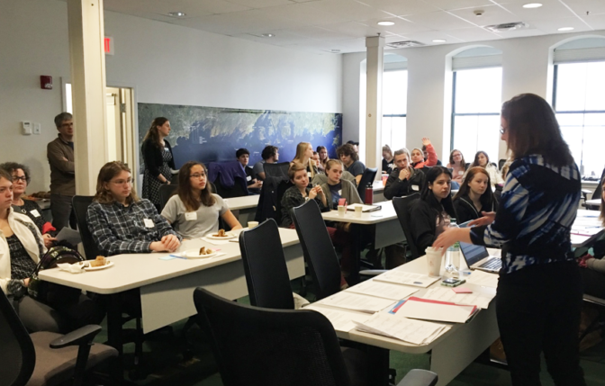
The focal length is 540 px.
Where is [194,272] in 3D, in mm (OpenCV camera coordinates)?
(-581, 425, 2928)

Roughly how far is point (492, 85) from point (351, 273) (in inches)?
246

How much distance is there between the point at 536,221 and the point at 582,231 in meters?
2.56

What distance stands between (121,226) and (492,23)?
6.04 meters

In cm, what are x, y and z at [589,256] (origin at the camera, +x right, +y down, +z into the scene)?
(194, 43, 362)

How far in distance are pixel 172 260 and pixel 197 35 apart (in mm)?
5630

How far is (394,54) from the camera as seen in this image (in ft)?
34.9

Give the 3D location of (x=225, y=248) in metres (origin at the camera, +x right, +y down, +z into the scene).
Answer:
(-0.46, 0.34, 3.27)

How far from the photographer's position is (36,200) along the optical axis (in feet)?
18.8

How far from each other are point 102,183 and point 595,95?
8.07m

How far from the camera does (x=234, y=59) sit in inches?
337

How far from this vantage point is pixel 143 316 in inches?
105

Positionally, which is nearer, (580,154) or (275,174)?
(275,174)

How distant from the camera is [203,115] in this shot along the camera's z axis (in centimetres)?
803

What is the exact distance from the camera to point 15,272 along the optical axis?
2.87 m

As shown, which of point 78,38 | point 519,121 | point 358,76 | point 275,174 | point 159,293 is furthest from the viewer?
point 358,76

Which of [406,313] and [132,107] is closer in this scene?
[406,313]

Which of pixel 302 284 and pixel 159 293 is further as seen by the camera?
pixel 302 284

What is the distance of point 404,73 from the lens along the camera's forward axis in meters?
10.8

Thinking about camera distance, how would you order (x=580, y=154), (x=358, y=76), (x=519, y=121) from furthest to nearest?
(x=358, y=76)
(x=580, y=154)
(x=519, y=121)

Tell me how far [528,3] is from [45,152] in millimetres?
5724

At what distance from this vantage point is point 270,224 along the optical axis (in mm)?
2323

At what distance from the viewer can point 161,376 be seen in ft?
10.4
